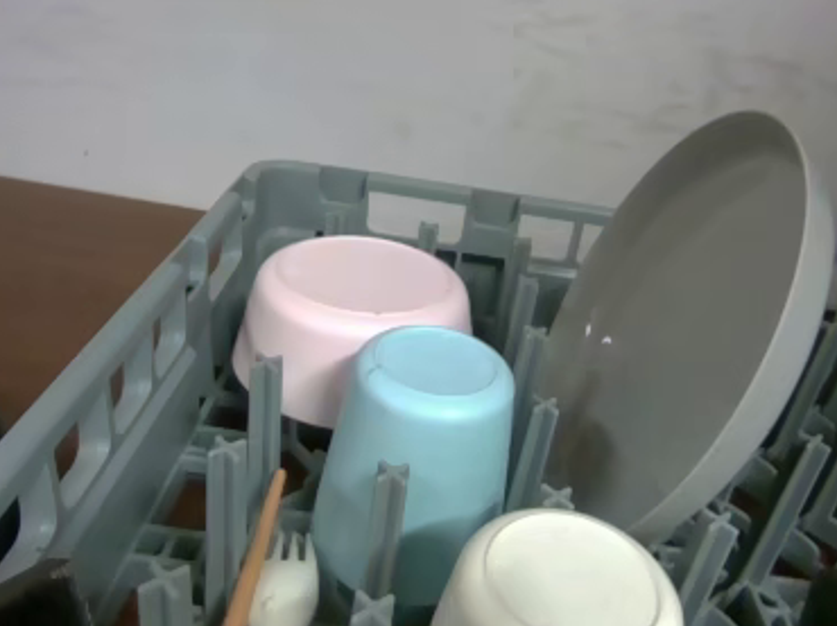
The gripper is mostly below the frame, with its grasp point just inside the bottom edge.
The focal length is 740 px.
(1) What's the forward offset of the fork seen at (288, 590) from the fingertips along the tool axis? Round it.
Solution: 5 in
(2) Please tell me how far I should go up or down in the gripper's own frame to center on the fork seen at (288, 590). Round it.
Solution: Down by 4 in
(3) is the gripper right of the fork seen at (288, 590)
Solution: Yes
